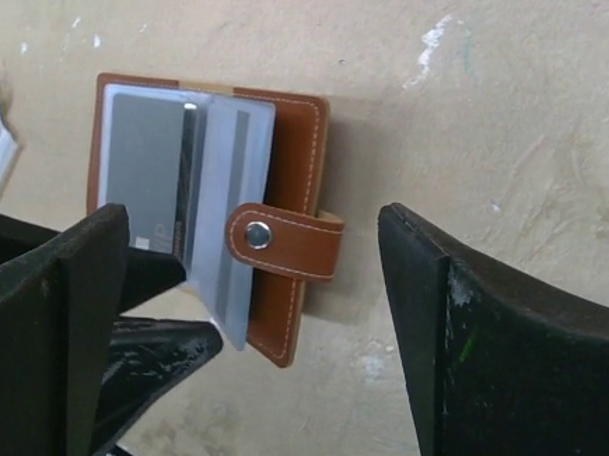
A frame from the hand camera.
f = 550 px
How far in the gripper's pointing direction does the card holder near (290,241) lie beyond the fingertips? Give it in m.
0.013 m
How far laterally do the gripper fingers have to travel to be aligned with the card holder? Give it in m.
0.012 m right
